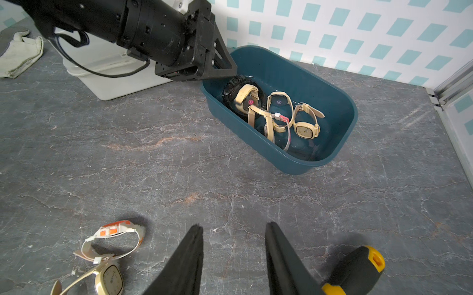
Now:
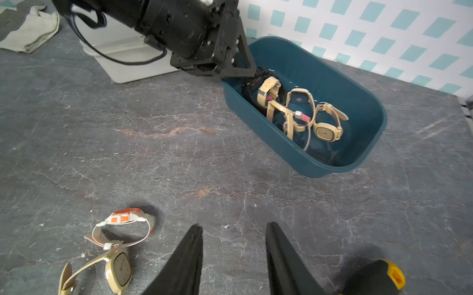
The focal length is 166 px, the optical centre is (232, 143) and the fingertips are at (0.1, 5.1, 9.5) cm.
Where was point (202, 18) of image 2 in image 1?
[180, 26]
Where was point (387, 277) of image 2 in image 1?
[368, 262]
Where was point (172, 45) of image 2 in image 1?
[154, 55]
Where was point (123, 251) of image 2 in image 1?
[114, 264]
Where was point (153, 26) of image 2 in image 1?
[134, 39]
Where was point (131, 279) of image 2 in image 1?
[122, 291]
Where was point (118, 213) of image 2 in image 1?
[107, 226]
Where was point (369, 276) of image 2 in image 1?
[351, 262]
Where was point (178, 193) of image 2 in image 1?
[167, 201]
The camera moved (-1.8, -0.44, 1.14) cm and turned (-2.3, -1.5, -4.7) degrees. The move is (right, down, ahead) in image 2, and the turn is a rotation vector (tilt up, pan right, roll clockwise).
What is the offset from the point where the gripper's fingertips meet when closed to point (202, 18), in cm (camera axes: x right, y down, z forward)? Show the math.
In image 1: (180, 26)
Lens distortion: small
With the camera's turn undone = (180, 26) rotated by (2.3, 1.5, 4.7) degrees = (193, 13)
Disparity in x = 193 - 202 = -9 px, too small to triangulate
Depth by eye ≈ 17.9 cm
Right of the camera ≈ -3.3 cm
Down from the camera ≈ -12.6 cm
From the fingertips = (right, down, depth) - fingertips = (-3.3, -12.6, 17.9) - (0.1, 5.1, 9.5) = (-3.4, -17.7, 8.4) cm
Would closing now pinch that exact spot? no
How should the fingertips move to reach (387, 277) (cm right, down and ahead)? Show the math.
In image 1: (368, 262)
Lens distortion: small
With the camera's turn undone = (368, 262) rotated by (2.3, 1.5, 4.7) degrees = (361, 265)
Disparity in x = 361 - 387 = -26 px
Pixels from centre = 361 - 232 = 129 px
Depth = (focal length · move right - pixels from centre · move ahead) / disparity = (166 · (-1.8) - 129 · 1.14) / (-26) = (-298.8 - 147.06) / (-26) = -445.86 / (-26) = 17.1 cm
Right of the camera ≈ 16.0 cm
Down from the camera ≈ 13.0 cm
From the fingertips = (right, down, depth) - fingertips = (16.0, 13.0, 17.1) - (0.1, 5.1, 9.5) = (15.9, 7.9, 7.6) cm
Would closing now pinch that exact spot? no
